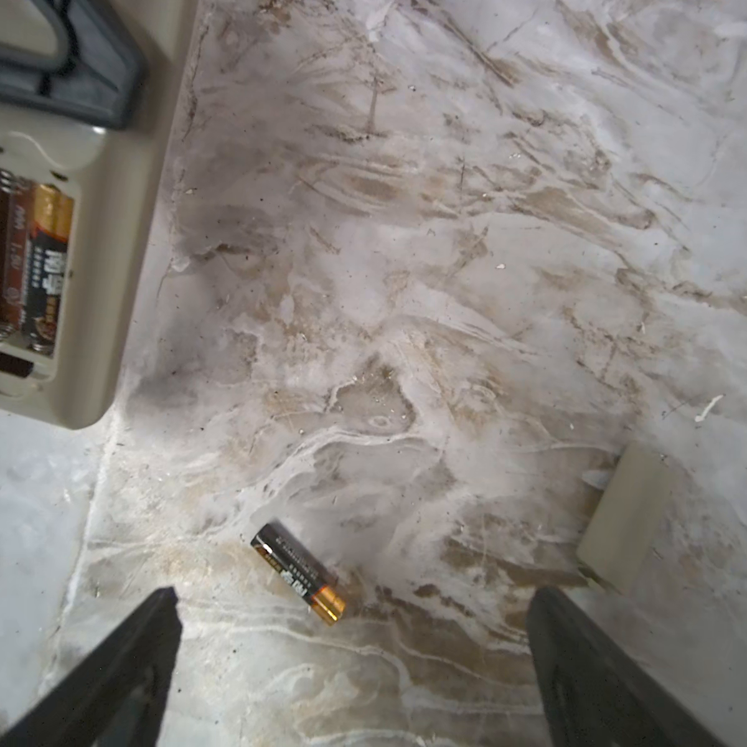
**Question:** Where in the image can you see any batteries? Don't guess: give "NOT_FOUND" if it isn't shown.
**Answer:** (42, 271)

